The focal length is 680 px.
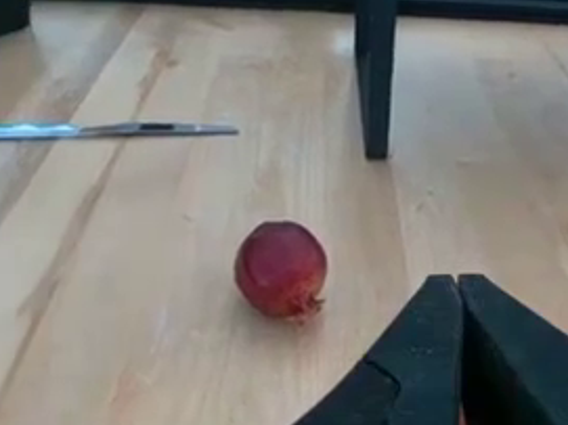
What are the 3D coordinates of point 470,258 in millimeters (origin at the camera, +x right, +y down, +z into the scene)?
(111, 27, 390)

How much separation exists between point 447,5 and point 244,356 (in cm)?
53.5

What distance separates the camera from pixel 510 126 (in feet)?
1.721

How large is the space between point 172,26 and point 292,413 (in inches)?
19.15

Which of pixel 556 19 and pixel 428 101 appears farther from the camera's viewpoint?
pixel 556 19

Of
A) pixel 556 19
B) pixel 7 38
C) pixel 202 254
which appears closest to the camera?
pixel 202 254

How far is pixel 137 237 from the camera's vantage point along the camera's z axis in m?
0.409

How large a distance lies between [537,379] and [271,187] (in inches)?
15.29

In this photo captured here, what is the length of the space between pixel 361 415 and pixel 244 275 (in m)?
0.280

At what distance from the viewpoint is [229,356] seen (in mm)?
334

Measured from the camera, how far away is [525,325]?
8.1 cm

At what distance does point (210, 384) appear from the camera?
320 millimetres

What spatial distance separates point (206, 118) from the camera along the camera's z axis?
0.529 m

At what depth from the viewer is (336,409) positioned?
0.209 ft

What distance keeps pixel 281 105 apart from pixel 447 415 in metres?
0.498

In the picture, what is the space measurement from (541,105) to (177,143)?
303 millimetres

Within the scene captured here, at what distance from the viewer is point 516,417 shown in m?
0.068

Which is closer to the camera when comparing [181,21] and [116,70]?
[116,70]

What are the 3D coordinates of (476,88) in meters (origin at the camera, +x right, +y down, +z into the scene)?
(0.171, -0.110, 0.579)

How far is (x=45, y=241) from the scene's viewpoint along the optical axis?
0.408 m

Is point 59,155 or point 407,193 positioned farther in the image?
point 59,155

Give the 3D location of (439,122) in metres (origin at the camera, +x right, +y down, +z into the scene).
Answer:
(0.124, -0.072, 0.527)

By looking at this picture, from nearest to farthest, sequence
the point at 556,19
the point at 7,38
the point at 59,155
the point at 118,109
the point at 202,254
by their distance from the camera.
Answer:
the point at 202,254, the point at 59,155, the point at 118,109, the point at 7,38, the point at 556,19
